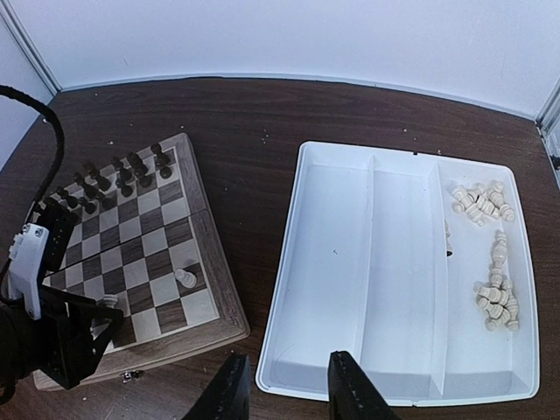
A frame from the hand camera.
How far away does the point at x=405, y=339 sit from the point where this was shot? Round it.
26 cm
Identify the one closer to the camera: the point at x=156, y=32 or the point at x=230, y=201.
the point at x=230, y=201
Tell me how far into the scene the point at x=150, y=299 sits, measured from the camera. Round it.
28 cm
